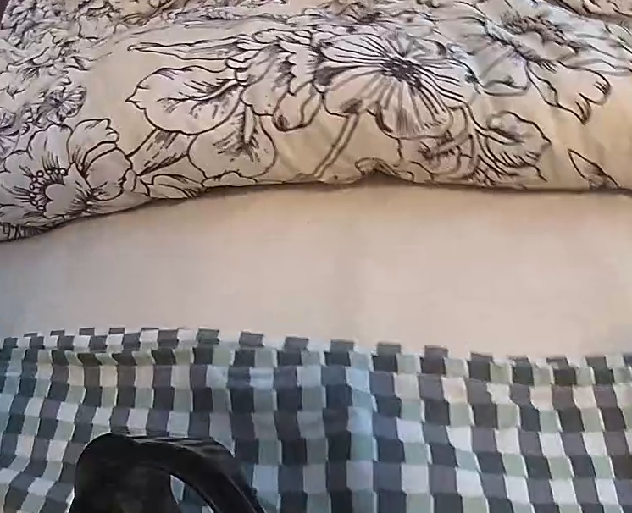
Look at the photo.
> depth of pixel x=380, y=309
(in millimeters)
About 235 millimeters
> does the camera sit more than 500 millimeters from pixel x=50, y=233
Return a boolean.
False
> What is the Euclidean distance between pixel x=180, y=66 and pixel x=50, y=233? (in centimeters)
About 14.0 centimeters
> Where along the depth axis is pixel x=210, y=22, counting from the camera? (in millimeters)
About 352 millimeters
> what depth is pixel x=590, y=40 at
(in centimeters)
About 28.4 centimeters
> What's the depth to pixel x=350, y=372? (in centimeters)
About 19.1 centimeters
